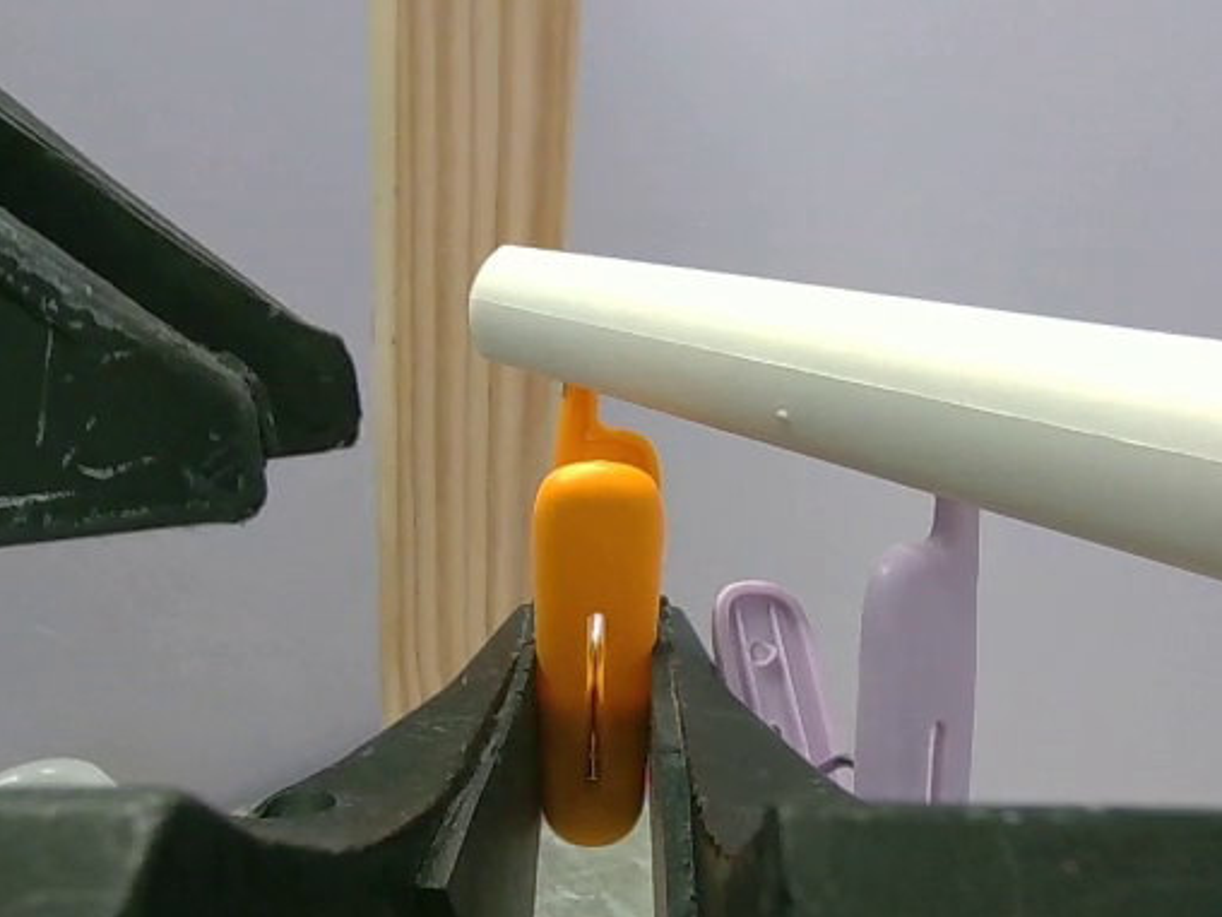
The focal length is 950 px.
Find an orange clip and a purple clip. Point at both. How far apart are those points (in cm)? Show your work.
Orange clip: at (600, 518), depth: about 10.9 cm
Purple clip: at (761, 631), depth: about 12.0 cm
Difference across the image: about 2.5 cm
Depth difference = 12.0 - 10.9 = 1.1 cm
Distance = sqrt(difference across the image^2 + depth difference^2) = sqrt(2.5^2 + 1.1^2) = 2.7 cm
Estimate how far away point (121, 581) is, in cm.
58.8
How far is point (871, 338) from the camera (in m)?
0.090
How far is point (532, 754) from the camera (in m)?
0.090
